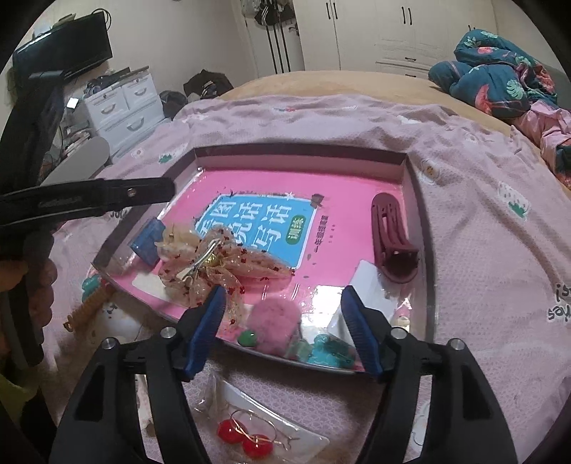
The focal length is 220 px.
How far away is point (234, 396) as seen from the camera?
9.5 cm

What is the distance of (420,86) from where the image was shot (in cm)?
75.2

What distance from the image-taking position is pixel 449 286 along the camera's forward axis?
137mm

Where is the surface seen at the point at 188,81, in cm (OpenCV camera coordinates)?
(-94.8, -154.4, 164.9)

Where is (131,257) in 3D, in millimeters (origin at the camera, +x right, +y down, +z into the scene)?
(-182, 27, 216)

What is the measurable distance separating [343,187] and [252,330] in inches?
7.17

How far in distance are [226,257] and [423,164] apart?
10.08 inches

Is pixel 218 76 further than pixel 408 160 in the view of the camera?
Yes

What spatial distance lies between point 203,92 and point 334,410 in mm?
2276

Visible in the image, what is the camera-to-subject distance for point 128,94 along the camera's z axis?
35.23 inches

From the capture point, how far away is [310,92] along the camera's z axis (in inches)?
25.11

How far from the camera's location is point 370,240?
0.602 feet

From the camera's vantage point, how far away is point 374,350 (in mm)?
67

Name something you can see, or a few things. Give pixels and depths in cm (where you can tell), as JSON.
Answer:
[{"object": "white packet", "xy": [368, 286], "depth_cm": 14.4}, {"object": "yellow comb-like clip", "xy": [89, 307]}, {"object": "pink pom-pom", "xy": [275, 321], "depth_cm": 12.1}]

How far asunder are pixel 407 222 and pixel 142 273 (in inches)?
10.90

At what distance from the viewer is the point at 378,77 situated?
890 mm

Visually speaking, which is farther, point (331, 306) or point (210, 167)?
point (210, 167)

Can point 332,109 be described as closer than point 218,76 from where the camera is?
Yes
